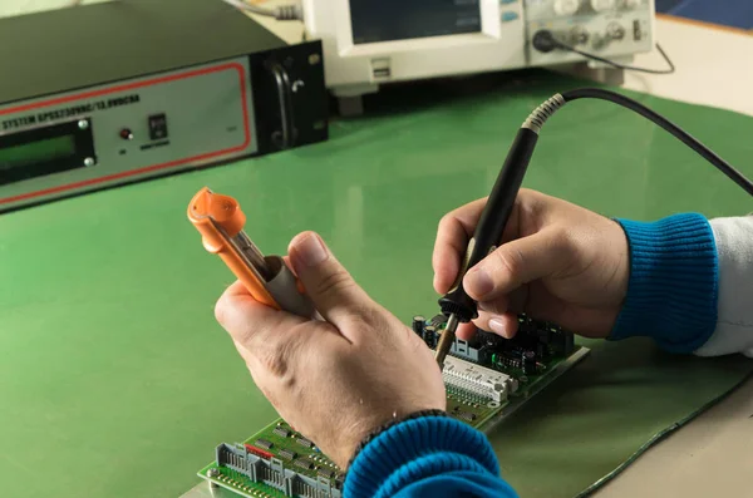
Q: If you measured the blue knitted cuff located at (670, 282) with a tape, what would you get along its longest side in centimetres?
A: 8.5 cm
